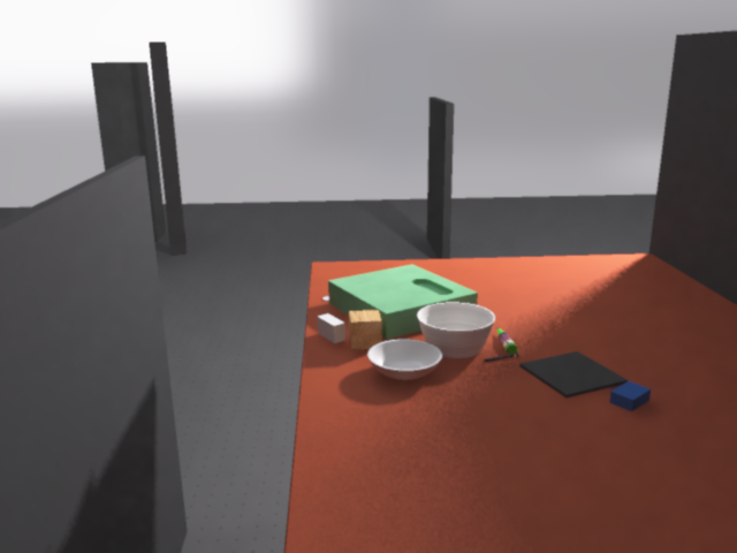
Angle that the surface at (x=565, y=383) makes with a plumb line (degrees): 90°
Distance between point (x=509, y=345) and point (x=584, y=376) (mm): 122 millimeters
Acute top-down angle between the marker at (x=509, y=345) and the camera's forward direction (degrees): 4°
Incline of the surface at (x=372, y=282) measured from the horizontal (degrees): 0°
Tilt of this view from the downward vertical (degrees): 72°
